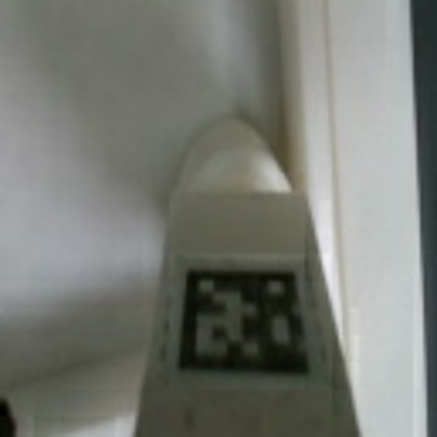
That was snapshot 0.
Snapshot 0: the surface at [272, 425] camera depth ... 0.066 meters
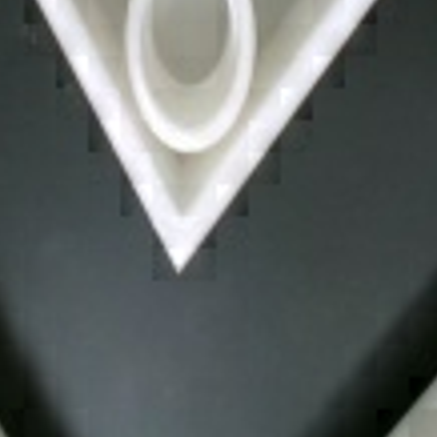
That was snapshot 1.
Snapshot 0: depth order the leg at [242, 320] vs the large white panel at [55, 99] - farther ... The large white panel
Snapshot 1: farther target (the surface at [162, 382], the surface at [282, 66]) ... The surface at [162, 382]
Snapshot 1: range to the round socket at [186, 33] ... 0.181 meters
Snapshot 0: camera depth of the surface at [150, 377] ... 0.071 meters
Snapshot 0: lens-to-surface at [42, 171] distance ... 0.152 meters
